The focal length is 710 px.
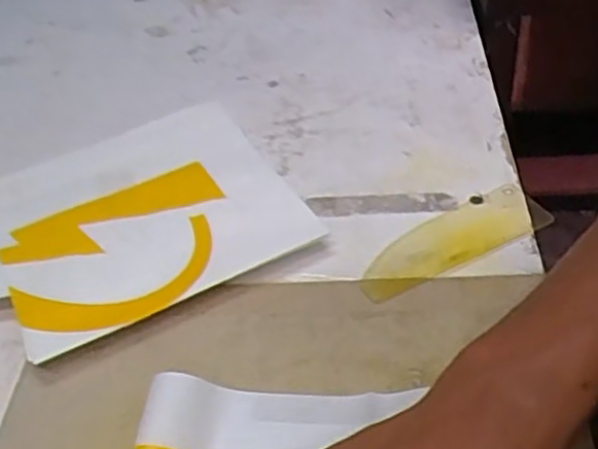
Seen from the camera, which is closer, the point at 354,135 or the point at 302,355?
the point at 302,355

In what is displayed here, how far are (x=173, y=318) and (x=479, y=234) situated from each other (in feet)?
0.600

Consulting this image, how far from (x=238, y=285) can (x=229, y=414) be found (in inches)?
3.47

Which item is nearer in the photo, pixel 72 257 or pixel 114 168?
pixel 72 257

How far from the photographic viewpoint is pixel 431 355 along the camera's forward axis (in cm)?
36.0

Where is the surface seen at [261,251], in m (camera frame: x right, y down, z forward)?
(-0.022, 0.016, 0.422)

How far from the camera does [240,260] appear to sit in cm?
41.4

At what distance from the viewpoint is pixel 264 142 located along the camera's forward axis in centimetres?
51.7

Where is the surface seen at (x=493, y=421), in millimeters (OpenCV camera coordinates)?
(71, 72, 260)

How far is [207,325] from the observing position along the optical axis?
1.282 feet

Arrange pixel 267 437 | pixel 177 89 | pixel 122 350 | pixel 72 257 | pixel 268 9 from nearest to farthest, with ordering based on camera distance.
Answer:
pixel 267 437 → pixel 122 350 → pixel 72 257 → pixel 177 89 → pixel 268 9

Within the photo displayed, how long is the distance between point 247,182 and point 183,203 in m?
0.045

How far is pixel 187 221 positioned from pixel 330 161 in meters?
0.112

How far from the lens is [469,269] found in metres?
0.399

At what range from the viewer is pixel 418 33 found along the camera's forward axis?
0.624m

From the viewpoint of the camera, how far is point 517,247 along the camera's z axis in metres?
0.408

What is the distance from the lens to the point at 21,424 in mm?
361

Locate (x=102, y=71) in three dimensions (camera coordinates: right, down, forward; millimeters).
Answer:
(-171, -133, 621)

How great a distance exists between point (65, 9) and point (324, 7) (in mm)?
280

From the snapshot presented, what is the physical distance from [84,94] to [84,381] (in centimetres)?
29.3

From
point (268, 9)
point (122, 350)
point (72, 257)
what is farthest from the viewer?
point (268, 9)

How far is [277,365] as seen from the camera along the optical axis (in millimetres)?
367
